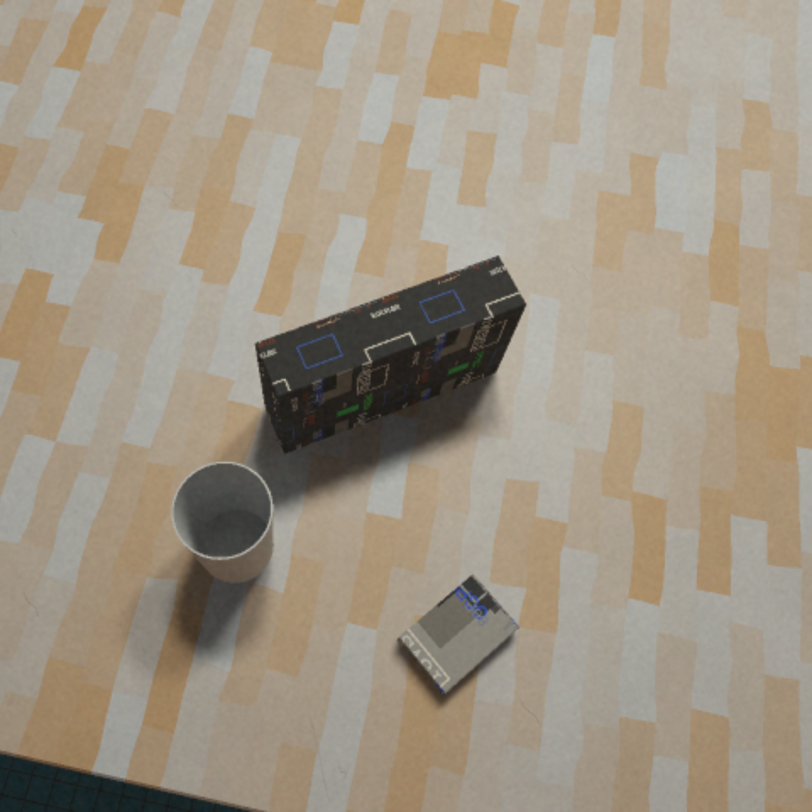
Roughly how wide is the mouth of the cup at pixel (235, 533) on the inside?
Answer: 0.06 m
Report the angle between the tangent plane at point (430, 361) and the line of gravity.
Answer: 0°
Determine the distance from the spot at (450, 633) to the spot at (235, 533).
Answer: 0.17 m
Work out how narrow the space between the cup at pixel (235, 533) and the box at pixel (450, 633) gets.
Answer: 0.11 m
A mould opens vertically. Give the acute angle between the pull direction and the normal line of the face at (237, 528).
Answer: 0°
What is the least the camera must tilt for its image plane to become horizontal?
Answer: 23°
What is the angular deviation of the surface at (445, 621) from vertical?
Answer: 90°
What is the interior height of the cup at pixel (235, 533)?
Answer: 0.09 m
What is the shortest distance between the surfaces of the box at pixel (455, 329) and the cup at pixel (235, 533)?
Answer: 0.05 m
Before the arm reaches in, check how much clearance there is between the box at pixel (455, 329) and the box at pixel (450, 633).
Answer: 0.14 m
